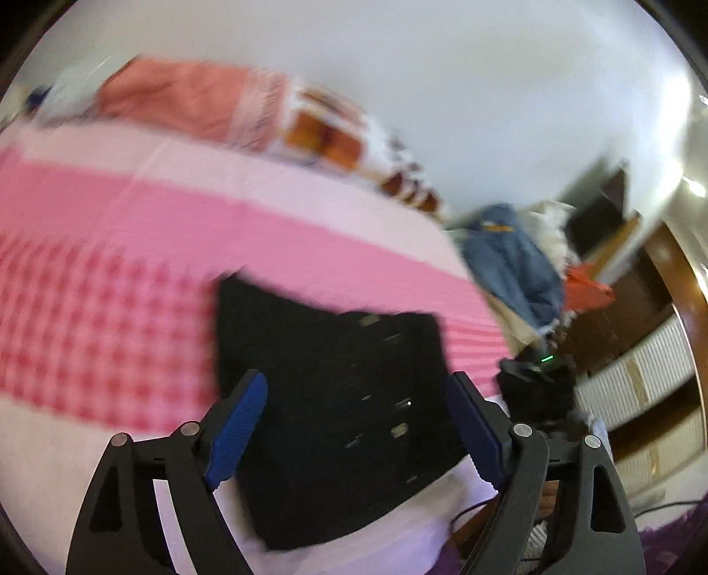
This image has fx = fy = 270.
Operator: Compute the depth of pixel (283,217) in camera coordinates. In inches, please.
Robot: About 14.8 in
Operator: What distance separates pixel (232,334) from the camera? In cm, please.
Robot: About 22.2 cm
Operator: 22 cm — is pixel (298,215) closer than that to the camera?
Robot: No
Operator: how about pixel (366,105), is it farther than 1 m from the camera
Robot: No
